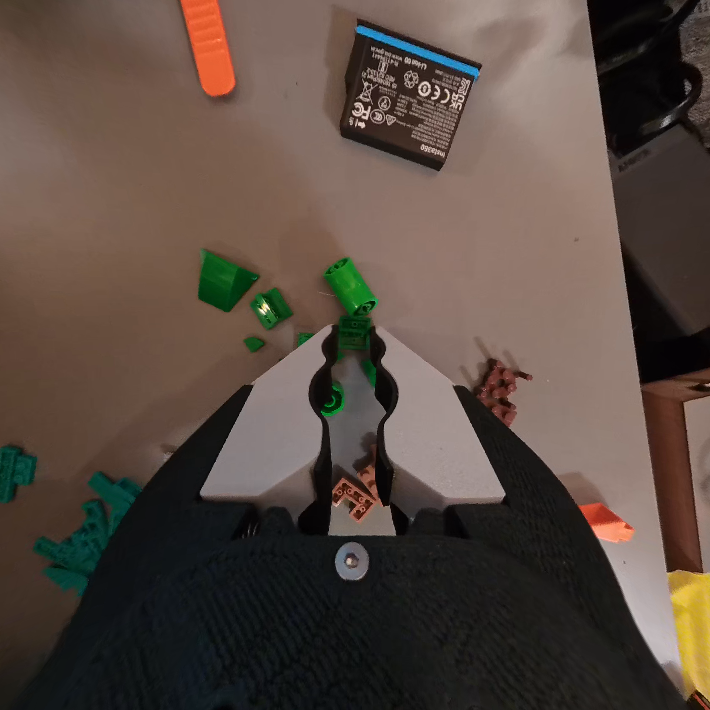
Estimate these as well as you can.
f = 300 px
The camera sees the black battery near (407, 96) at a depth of 129 mm.
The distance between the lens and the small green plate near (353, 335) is 154 mm.
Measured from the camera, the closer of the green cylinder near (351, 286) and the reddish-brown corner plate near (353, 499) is the green cylinder.
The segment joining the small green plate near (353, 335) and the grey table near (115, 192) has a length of 137 mm.
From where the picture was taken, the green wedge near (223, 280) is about 144 mm away.
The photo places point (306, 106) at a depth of 141 mm.
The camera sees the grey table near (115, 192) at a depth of 147 mm.
